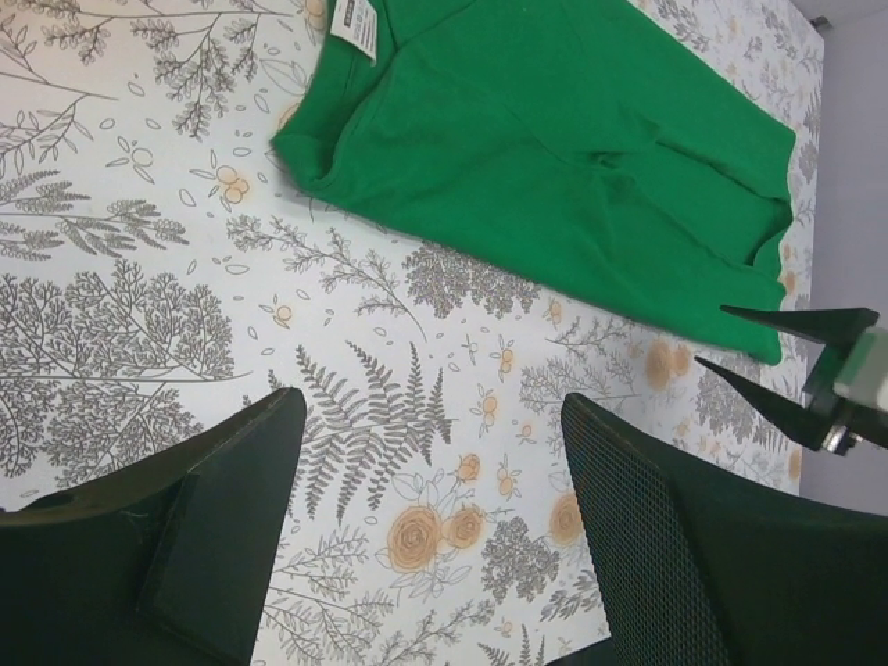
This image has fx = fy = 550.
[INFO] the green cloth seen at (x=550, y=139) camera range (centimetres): 36.9
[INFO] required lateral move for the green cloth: right
